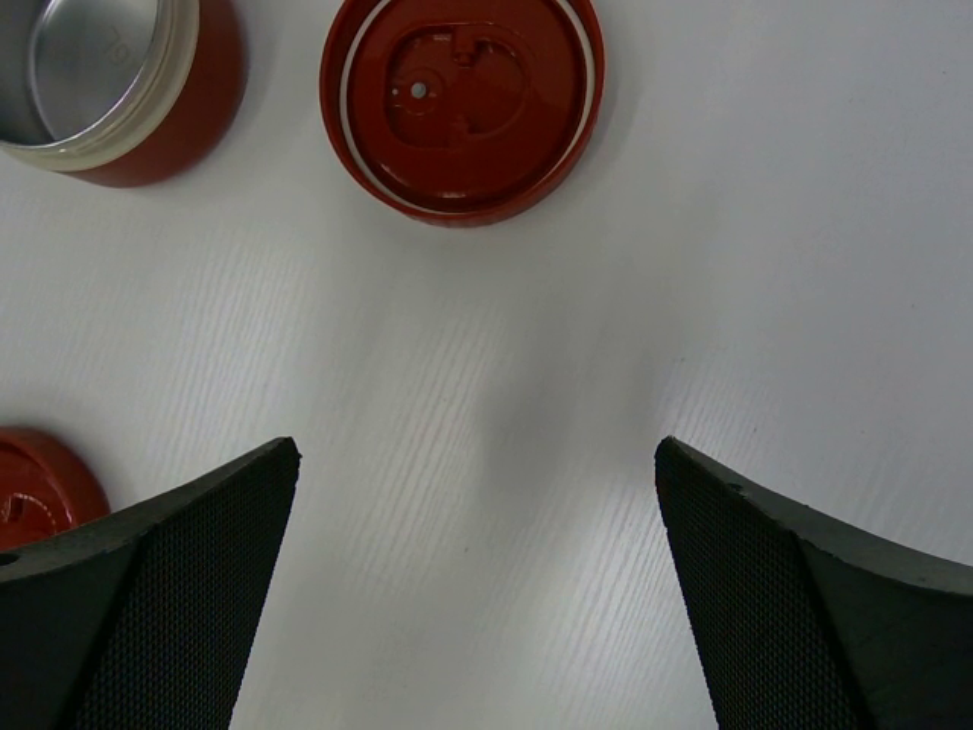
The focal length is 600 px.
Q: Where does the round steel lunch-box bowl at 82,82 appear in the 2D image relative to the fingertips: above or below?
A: Above
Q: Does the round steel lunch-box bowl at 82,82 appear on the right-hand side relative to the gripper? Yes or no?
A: No
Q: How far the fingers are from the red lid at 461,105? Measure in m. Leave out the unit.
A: 0.165
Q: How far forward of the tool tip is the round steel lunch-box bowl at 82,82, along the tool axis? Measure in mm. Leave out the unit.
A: 204
